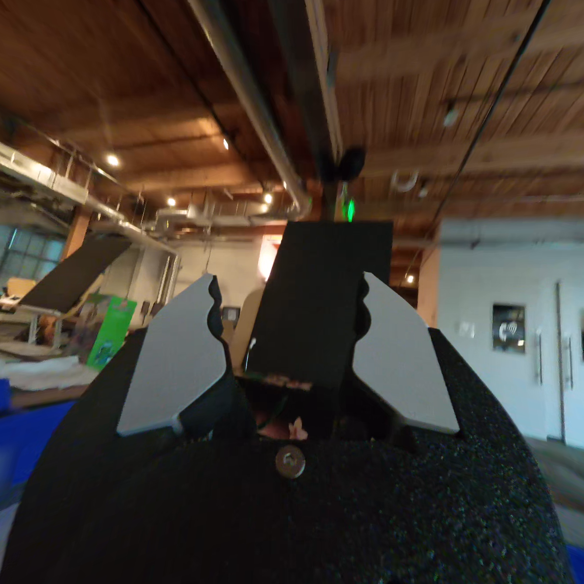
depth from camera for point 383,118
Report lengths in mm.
That's 2786mm.
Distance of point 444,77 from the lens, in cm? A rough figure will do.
Looks like 228cm.
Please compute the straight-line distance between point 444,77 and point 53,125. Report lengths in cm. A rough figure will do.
Approximately 488cm.
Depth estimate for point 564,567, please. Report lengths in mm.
I'd say 40mm.
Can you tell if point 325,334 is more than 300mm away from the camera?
Yep.
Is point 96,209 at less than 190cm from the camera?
Nope.
